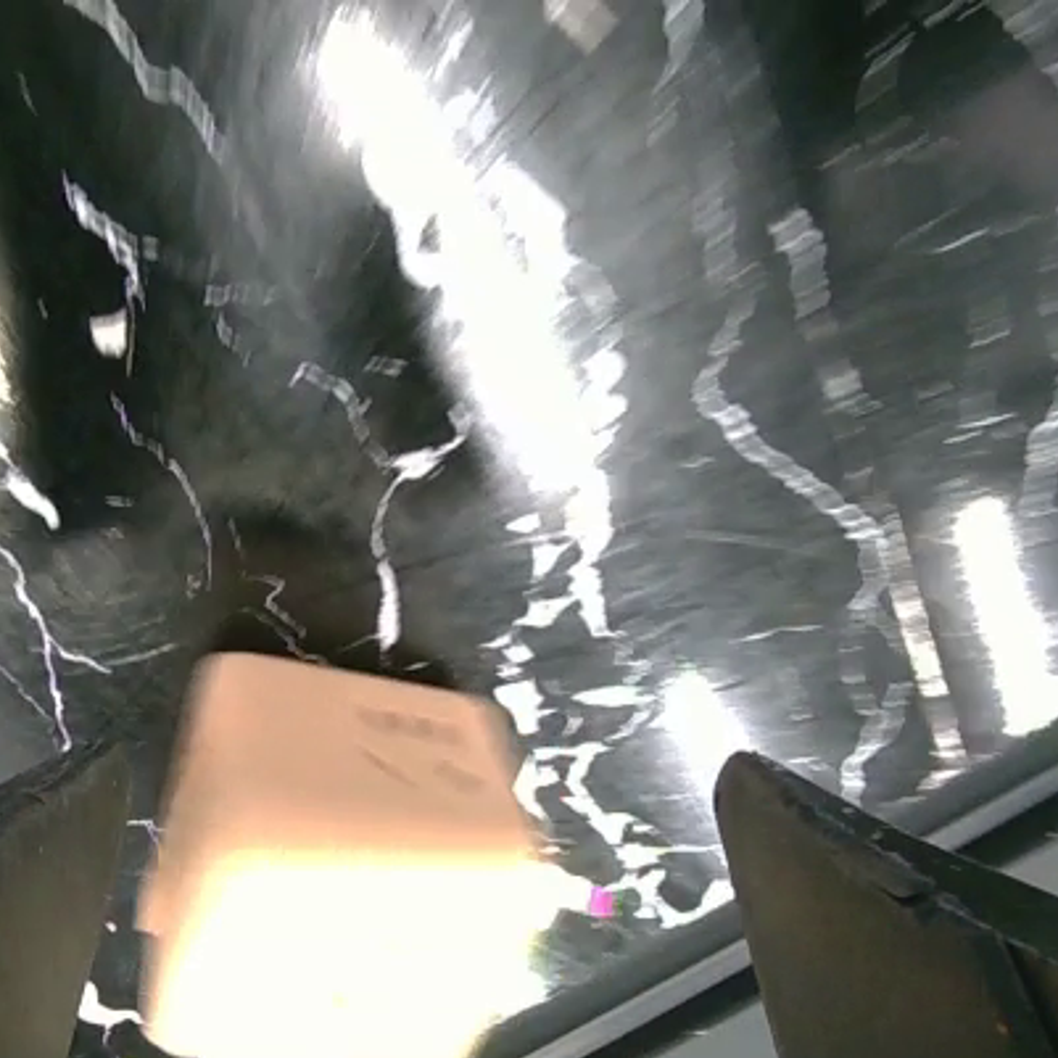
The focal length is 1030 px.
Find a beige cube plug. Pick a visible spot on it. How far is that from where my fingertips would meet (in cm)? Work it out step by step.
Where the fingertips would meet: at (423, 776), depth ≈ 14.9 cm
Beige cube plug: at (341, 903), depth ≈ 16.2 cm
Forward = object depth - fingertip depth = 16.2 - 14.9 = 1.3 cm
Right of the fingertips ≈ -1.3 cm
Down from the fingertips ≈ 2.2 cm
Distance = √(forward² + right² + down²) = √(1.3² + (-1.3)² + 2.2²) = 2.9 cm
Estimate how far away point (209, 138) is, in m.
0.161
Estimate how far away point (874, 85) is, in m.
0.177
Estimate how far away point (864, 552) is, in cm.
22.4
